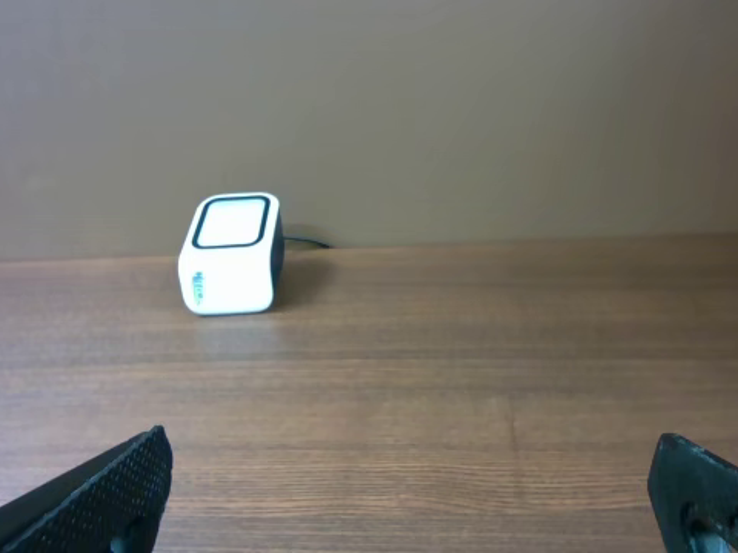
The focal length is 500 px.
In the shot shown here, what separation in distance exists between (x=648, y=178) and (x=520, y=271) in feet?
0.655

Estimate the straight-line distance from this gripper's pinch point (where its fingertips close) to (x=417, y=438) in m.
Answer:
0.257

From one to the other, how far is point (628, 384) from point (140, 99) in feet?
1.871

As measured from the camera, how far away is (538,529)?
268mm

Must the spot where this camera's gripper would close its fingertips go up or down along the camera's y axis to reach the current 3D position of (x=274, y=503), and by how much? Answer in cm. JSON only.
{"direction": "down", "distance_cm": 10.1}

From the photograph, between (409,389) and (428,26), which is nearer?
(409,389)

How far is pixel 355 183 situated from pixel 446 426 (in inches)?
13.42

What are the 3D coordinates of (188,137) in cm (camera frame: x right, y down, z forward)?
(-20.6, -16.0, 59.0)

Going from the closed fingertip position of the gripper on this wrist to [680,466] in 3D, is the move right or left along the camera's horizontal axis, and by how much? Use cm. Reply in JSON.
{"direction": "right", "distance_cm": 4.5}

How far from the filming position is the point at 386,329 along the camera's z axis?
1.516 ft

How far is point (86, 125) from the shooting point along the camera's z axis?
1.945ft

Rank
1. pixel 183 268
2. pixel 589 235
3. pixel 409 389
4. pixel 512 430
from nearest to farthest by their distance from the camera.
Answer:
pixel 512 430 < pixel 409 389 < pixel 183 268 < pixel 589 235

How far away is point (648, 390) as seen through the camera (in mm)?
355

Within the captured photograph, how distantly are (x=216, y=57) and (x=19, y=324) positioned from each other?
13.39 inches

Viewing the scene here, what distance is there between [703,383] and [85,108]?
26.41 inches

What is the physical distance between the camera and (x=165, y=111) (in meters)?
0.578

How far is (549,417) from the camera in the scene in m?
0.343

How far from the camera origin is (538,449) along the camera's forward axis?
1.042 ft

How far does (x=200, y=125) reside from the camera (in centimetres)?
58.2

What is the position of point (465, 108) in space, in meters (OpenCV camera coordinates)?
(0.108, -0.188, 0.549)

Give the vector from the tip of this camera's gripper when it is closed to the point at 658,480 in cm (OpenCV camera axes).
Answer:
(4.6, 0.3, -0.7)

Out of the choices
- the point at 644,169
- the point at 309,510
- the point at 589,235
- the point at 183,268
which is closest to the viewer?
the point at 309,510

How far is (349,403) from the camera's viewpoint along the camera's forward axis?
376 millimetres

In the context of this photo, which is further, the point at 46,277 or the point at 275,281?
the point at 46,277

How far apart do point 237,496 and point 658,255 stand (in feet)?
1.651

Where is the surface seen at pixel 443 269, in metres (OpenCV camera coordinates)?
(0.085, -0.008, 0.559)
